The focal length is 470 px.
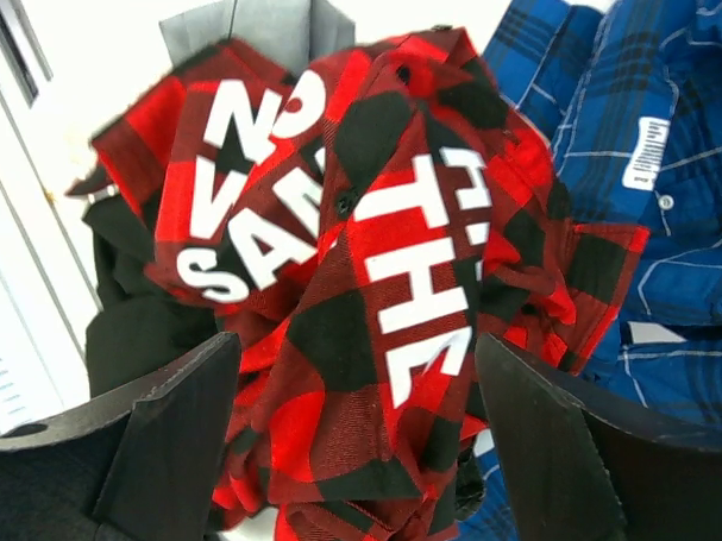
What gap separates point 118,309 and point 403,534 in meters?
0.21

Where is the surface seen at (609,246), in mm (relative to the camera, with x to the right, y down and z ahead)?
(161, -15, 300)

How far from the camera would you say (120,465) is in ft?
0.25

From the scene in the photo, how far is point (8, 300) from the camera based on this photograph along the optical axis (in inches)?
15.16

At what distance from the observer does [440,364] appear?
187mm

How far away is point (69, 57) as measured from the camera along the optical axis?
393mm

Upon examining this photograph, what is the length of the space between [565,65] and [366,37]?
0.639 feet

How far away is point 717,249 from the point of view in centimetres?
32.2

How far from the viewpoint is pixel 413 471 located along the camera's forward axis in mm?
199

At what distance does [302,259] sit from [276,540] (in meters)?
0.14

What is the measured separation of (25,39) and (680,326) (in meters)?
0.57

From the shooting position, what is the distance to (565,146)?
0.40 meters

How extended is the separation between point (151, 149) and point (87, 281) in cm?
20.0

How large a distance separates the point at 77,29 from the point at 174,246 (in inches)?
11.91

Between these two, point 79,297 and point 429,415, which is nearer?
point 429,415

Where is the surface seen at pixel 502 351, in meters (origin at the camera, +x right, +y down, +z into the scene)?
(0.038, 0.022, 0.123)

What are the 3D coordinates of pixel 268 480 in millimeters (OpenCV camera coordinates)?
(-46, 104, 227)

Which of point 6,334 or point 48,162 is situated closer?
point 48,162

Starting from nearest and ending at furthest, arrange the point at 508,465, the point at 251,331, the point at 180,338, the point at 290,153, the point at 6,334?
the point at 508,465, the point at 290,153, the point at 251,331, the point at 180,338, the point at 6,334

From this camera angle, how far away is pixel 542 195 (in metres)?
0.29

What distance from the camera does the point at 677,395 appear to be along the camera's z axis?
0.33 m

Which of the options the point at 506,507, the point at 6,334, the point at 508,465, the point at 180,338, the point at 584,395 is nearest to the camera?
the point at 584,395

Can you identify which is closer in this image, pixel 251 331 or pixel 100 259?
pixel 251 331
